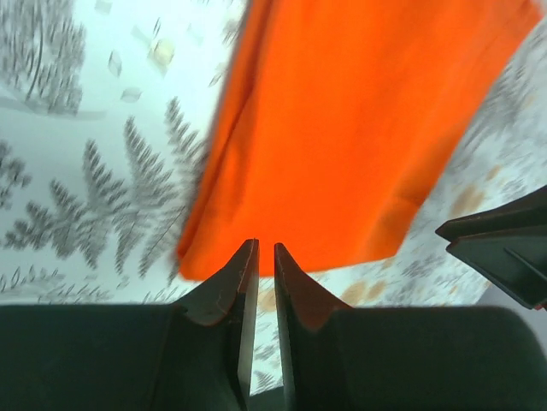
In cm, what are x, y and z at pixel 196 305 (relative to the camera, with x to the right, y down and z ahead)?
(-1.6, 2.2, 7.8)

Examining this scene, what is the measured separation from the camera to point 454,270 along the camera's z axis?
0.48m

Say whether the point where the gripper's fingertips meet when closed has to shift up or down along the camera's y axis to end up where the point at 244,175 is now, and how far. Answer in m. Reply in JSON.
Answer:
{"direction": "up", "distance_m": 0.034}

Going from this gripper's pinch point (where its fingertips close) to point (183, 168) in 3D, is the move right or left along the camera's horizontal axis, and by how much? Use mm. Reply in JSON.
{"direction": "left", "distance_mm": 38}

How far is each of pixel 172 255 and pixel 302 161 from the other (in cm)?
8.7

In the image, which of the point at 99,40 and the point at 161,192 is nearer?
the point at 99,40

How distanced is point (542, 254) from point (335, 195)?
5.83 inches

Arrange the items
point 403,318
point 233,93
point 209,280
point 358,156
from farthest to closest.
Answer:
1. point 358,156
2. point 233,93
3. point 209,280
4. point 403,318

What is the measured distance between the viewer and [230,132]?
0.513 ft

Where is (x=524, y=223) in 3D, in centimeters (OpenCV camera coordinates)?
(18.0, 1.1, 23.2)

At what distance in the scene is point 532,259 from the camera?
22.6 cm

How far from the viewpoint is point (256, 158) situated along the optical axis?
16.2cm

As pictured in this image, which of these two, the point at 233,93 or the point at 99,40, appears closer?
the point at 99,40

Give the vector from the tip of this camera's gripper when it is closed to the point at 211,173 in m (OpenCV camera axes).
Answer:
(-0.025, -0.035, 0.012)

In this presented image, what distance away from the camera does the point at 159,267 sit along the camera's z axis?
0.586 ft

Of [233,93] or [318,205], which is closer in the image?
[233,93]

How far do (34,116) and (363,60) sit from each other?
0.15 metres

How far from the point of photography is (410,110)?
207 millimetres

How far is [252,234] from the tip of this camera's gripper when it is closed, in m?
0.04

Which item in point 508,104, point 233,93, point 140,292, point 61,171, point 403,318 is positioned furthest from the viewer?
point 508,104

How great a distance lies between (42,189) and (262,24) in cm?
11.1

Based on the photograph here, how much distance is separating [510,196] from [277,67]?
0.46 m

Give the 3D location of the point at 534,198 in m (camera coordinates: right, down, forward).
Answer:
(0.192, -0.007, 0.237)

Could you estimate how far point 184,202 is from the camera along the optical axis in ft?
0.55

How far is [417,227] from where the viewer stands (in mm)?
337

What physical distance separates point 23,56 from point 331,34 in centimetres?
12.4

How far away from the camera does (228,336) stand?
0.07m
